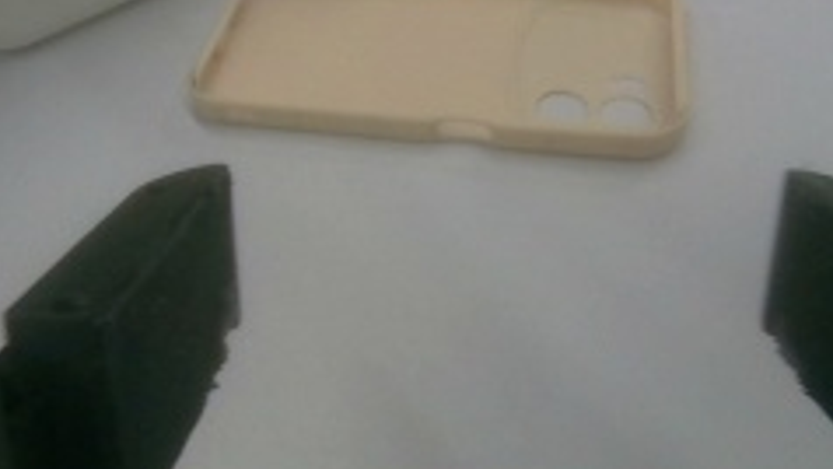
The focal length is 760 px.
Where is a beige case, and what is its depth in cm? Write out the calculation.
Location: (519, 61)
Edge pixels: (218, 35), (685, 73)
Apparent size = sqrt((685 - 218)**2 + (73 - 35)**2) = 469 px
Actual size ~ 16.8 cm
Distance from the camera = focal length * actual size / apparent size = 760 * 16.8 / 469 = 27.2 cm
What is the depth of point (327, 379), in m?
0.198
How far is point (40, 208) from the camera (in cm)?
24.1
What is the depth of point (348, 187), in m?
0.238
